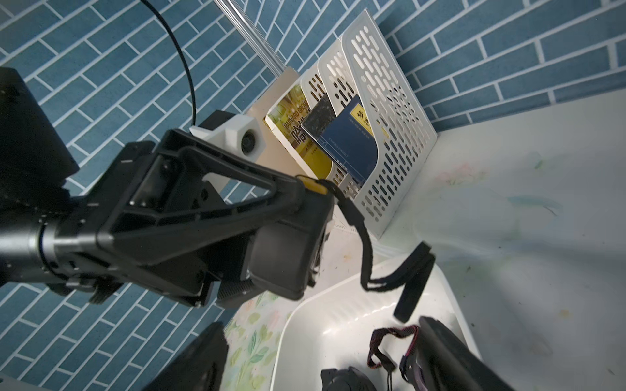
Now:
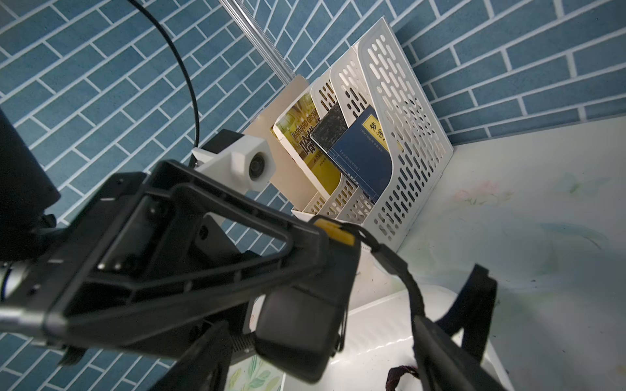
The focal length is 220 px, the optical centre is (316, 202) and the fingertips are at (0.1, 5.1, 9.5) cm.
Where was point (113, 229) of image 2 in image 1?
[137, 178]
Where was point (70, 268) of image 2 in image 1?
[108, 205]
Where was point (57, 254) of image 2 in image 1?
[93, 200]
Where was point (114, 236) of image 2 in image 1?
[139, 182]
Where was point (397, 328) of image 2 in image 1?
[381, 297]
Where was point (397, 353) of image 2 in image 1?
[381, 319]
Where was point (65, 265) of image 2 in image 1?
[101, 206]
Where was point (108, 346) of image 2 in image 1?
[137, 263]
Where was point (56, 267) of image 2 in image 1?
[94, 208]
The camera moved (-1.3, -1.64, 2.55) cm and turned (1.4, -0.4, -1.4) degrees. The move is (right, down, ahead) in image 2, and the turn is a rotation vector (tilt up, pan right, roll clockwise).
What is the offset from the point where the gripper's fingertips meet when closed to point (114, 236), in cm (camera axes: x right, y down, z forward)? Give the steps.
In image 1: (139, 182)
Lens distortion: small, but non-square pixels can throw off triangulation
Estimated depth ≈ 8.6 cm
Right of the camera = (x - centre x) * depth / focal length = (114 - 316) * 8.6 / 220 = -7.9 cm
Down from the camera = (y - centre y) * depth / focal length = (236 - 202) * 8.6 / 220 = 1.3 cm
Offset = (right, down, depth) - fingertips = (-7.9, 1.3, 8.6) - (0.1, 5.1, 9.5) = (-8.0, -3.8, -0.9) cm
If I closed now, would that point be between the fingertips? no
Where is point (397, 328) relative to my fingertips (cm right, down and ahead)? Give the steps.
In image 1: (381, 297)
Lens distortion: small, but non-square pixels can throw off triangulation
Estimated depth ≈ 28.4 cm
Right of the camera ≈ 10.5 cm
Down from the camera ≈ 15.1 cm
Offset = (right, down, depth) - fingertips = (10.5, 15.1, 28.4) - (0.1, 5.1, 9.5) = (10.4, 10.0, 18.9) cm
If I closed now, would that point be between the fingertips? no
